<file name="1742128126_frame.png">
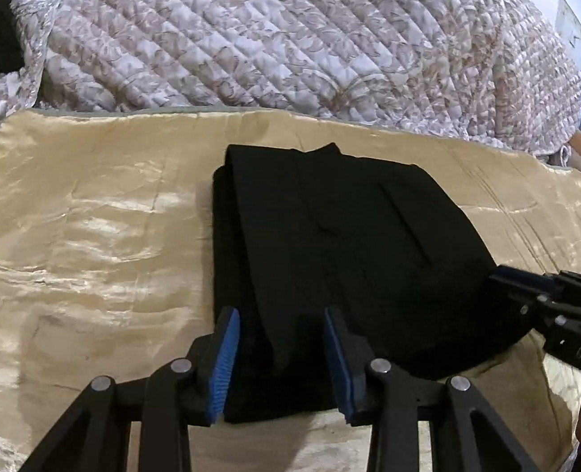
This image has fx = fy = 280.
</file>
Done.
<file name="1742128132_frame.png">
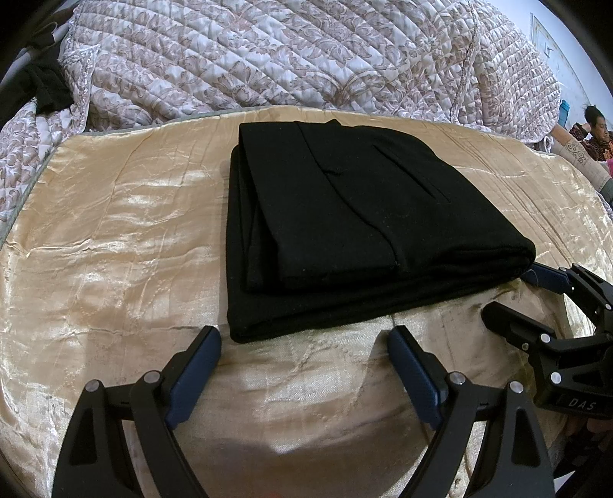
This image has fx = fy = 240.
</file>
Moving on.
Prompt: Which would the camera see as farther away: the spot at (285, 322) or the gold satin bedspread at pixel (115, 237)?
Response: gold satin bedspread at pixel (115, 237)

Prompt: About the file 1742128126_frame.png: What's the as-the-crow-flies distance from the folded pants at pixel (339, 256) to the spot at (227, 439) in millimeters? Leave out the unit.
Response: 116

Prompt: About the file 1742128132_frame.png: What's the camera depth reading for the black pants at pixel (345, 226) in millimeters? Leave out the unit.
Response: 109

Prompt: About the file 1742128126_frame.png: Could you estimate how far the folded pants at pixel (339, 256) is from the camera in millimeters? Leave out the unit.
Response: 157

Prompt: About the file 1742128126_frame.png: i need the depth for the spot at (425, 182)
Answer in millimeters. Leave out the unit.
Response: 232

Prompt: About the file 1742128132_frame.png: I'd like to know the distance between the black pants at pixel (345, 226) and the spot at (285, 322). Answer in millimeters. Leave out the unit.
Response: 52

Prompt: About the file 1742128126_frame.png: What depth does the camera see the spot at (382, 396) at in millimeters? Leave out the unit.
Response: 65

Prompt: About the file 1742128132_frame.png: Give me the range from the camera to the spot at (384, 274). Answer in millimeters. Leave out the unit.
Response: 98

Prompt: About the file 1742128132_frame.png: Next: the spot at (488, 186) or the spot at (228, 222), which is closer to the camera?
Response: spot at (228, 222)

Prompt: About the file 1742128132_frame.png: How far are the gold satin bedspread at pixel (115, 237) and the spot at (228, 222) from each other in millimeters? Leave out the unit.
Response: 107

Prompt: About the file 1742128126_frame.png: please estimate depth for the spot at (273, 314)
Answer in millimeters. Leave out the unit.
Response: 125

